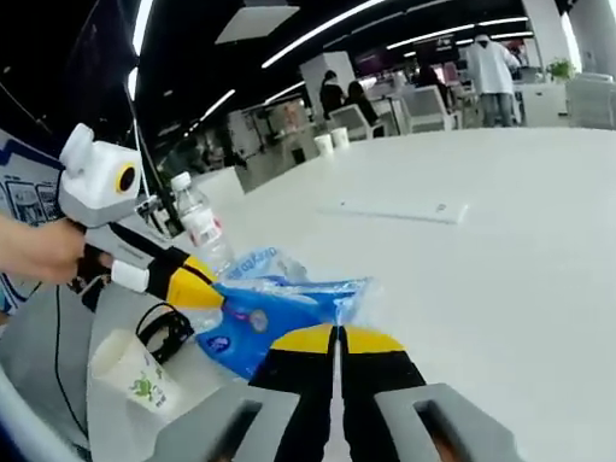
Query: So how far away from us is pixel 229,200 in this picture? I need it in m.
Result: about 2.195 metres
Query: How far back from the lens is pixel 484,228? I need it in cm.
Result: about 26.5 centimetres
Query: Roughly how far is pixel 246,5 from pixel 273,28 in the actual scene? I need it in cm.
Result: about 91.8 centimetres
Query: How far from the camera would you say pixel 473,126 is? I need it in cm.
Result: about 226.5 centimetres
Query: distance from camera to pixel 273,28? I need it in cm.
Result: about 282.0 centimetres
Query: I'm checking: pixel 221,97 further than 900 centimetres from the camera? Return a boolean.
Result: false
